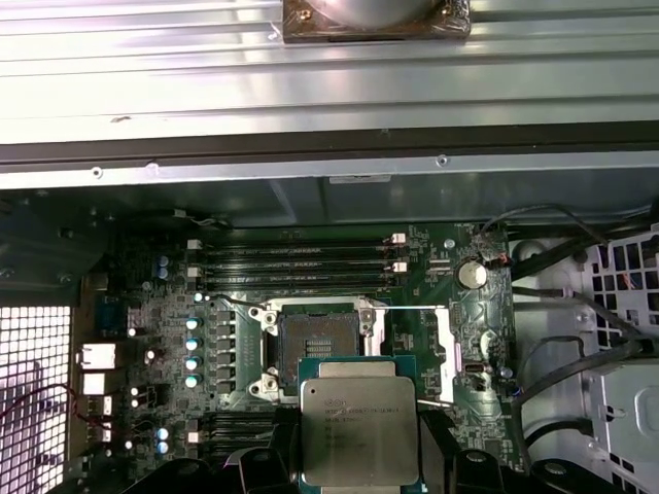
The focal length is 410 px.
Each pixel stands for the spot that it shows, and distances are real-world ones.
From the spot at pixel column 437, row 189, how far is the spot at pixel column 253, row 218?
About 13.9 centimeters

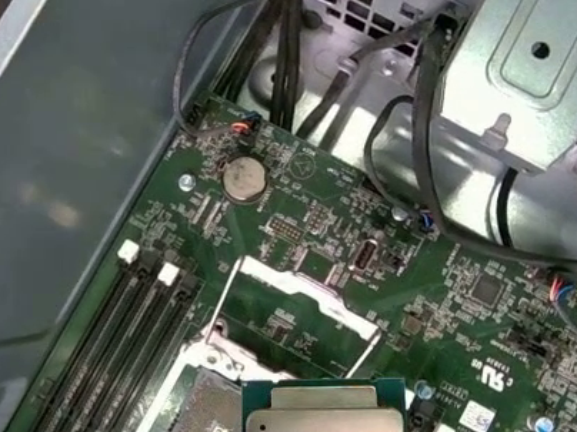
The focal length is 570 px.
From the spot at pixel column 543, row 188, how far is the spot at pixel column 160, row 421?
About 21.4 centimeters

